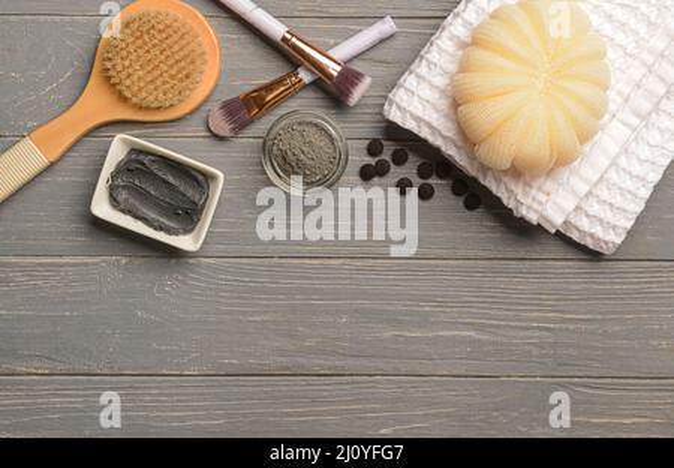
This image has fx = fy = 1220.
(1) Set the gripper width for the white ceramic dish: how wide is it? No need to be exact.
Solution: About 90 millimetres.
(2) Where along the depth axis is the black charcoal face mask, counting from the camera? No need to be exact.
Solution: About 912 millimetres.
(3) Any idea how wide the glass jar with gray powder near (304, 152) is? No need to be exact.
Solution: About 64 millimetres.
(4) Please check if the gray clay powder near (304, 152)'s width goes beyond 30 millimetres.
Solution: Yes.
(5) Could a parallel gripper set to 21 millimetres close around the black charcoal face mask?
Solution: No.
